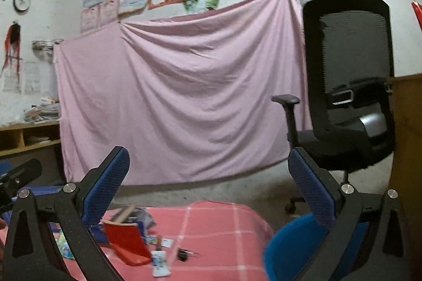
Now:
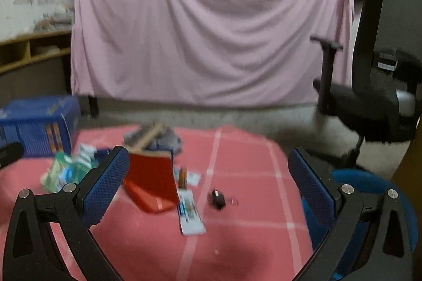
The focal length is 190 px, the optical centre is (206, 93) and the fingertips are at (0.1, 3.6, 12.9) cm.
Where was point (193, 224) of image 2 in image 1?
[162, 271]
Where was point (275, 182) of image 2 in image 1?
[234, 237]
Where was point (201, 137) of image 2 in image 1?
[175, 211]
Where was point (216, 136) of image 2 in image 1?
[188, 209]
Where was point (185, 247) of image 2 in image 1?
out of view
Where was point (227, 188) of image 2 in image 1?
[192, 246]
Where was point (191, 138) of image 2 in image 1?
[165, 213]
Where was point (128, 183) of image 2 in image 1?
[113, 245]
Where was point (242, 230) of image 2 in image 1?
[200, 273]
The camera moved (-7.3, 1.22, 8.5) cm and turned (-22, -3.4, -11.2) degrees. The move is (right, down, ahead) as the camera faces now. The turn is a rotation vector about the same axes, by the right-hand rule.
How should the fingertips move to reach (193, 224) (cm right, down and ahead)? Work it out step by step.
In image 1: (162, 271)
Lens distortion: too large to triangulate
Depth ≈ 16.1 cm
Right of the camera ≈ -1.4 cm
Down from the camera ≈ 13.6 cm
From the fingertips = (right, down, depth) − fingertips = (-1.4, 13.6, 16.1) − (0.1, 3.6, 12.9) = (-1.5, 10.0, 3.2) cm
Between the fingers? no
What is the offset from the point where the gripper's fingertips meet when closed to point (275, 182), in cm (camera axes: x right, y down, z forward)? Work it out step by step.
In image 1: (234, 237)
Lens distortion: too large to triangulate
Depth ≈ 23.8 cm
Right of the camera ≈ 9.9 cm
Down from the camera ≈ 12.8 cm
From the fingertips = (right, down, depth) − fingertips = (9.9, 12.8, 23.8) − (0.1, 3.6, 12.9) = (9.8, 9.2, 10.9) cm
Between the fingers? no
